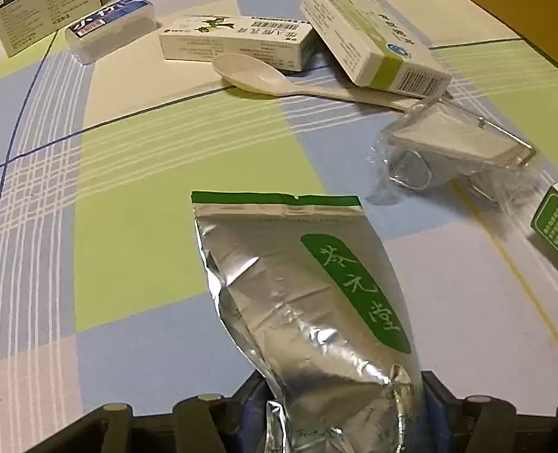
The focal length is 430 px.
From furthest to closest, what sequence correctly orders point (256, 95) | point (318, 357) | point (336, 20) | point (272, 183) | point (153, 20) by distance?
point (153, 20), point (256, 95), point (336, 20), point (272, 183), point (318, 357)

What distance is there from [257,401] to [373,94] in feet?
0.74

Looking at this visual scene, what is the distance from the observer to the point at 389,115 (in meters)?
0.28

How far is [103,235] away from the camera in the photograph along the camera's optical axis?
240 mm

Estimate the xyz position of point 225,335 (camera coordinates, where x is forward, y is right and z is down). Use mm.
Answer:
(191, -25, 49)

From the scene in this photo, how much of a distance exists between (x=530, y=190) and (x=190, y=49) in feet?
0.92

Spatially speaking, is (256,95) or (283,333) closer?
(283,333)

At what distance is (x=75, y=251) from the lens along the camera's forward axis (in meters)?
0.23

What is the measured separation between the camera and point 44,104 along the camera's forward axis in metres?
0.34

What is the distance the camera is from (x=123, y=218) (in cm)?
24.6

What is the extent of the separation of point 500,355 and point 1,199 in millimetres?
335

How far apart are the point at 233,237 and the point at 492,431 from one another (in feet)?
0.35

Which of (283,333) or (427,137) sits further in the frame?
(427,137)

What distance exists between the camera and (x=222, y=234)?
0.16 metres

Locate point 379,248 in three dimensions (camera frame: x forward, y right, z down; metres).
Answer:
(0.163, 0.038, 0.008)

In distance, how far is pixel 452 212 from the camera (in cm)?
22.1

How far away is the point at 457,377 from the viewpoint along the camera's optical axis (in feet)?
0.54

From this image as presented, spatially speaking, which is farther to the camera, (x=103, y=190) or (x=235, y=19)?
(x=235, y=19)

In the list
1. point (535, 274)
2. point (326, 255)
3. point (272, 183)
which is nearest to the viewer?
point (326, 255)

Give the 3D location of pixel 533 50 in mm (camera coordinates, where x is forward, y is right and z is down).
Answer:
(334, 230, -174)

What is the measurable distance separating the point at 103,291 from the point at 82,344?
0.101ft

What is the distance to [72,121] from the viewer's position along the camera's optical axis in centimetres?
32.0

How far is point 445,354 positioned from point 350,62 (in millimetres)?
185
